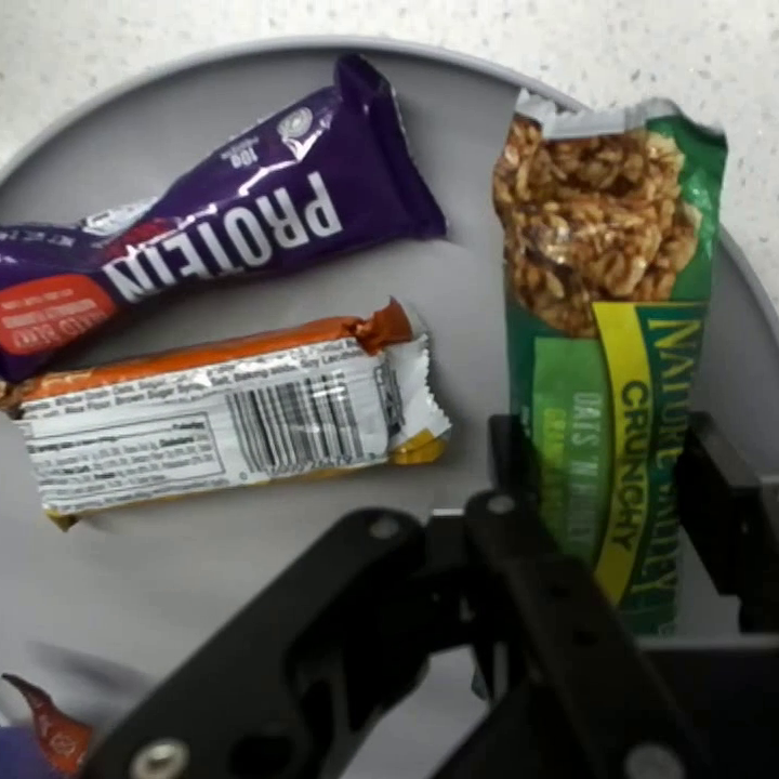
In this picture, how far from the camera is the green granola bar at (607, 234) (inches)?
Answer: roughly 5.6 in
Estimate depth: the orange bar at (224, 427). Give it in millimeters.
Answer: roughly 207 mm
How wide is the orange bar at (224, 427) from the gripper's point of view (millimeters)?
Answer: roughly 39 mm
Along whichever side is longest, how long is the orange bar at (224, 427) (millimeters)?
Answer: roughly 111 mm
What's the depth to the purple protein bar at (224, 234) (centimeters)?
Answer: roughly 19.2 cm
